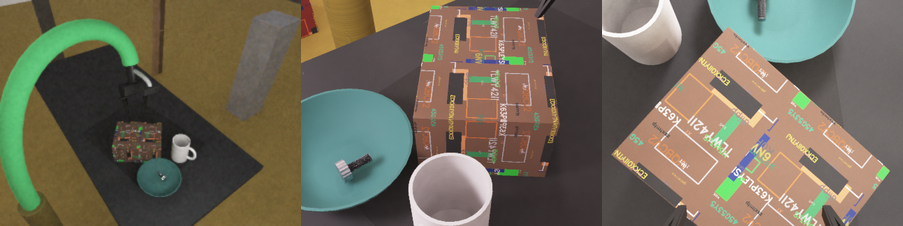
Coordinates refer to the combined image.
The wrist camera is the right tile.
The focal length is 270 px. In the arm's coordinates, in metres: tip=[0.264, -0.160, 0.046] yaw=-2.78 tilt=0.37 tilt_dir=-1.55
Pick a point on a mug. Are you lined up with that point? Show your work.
Mug: pixel (631, 18)
Where the gripper would land: (741, 178)
Offset right in the image ≈ -0.116 m
Offset up in the image ≈ 0.163 m
Image right, in the arm's axes = (cos(yaw), sin(yaw)) = (cos(-2.78), sin(-2.78)) = (-0.935, -0.354)
Image up, in the arm's axes = (-sin(yaw), cos(yaw)) = (0.354, -0.935)
Move = offset right × image right + offset up × image up = -0.116 × (-0.935, -0.354) + 0.163 × (0.354, -0.935) = (0.166, -0.111) m
New position = tip + move = (0.264, -0.160) + (0.166, -0.111) = (0.430, -0.271) m
Length of the move = √(0.166² + (-0.111)²) = 0.200 m
Lined up (within 0.02 m)? 0.200 ≥ 0.02, so no
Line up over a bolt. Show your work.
Bolt: pixel (762, 10)
Where the gripper would land: (741, 178)
Offset right in the image ≈ 0.028 m
Offset up in the image ≈ 0.171 m
Image right, in the arm's axes = (cos(yaw), sin(yaw)) = (cos(-2.78), sin(-2.78)) = (-0.935, -0.354)
Image up, in the arm's axes = (-sin(yaw), cos(yaw)) = (0.354, -0.935)
Move = offset right × image right + offset up × image up = 0.028 × (-0.935, -0.354) + 0.171 × (0.354, -0.935) = (0.034, -0.170) m
New position = tip + move = (0.264, -0.160) + (0.034, -0.170) = (0.298, -0.330) m
Length of the move = √(0.034² + (-0.170)²) = 0.173 m
Lined up already (within 0.02 m)? 0.173 ≥ 0.02, so no
